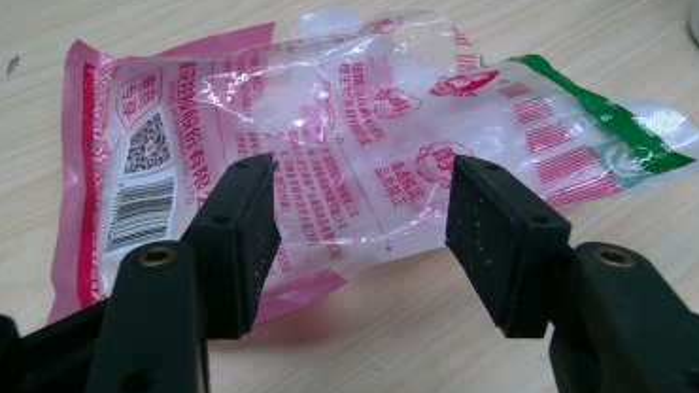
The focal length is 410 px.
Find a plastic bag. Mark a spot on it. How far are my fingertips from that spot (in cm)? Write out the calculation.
Where the fingertips would meet: pixel (372, 194), depth ≈ 11.2 cm
Plastic bag: pixel (352, 138), depth ≈ 15.5 cm
Ahead = object depth - fingertip depth = 15.5 - 11.2 = 4.3 cm
Right of the fingertips ≈ -0.4 cm
Down from the fingertips ≈ -2.0 cm
Distance = sqrt(ahead^2 + right^2 + down^2) = sqrt(4.3^2 + (-0.4)^2 + (-2.0)^2) = 4.8 cm
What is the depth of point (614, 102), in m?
0.148
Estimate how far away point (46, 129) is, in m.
0.204
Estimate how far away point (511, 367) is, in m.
0.140
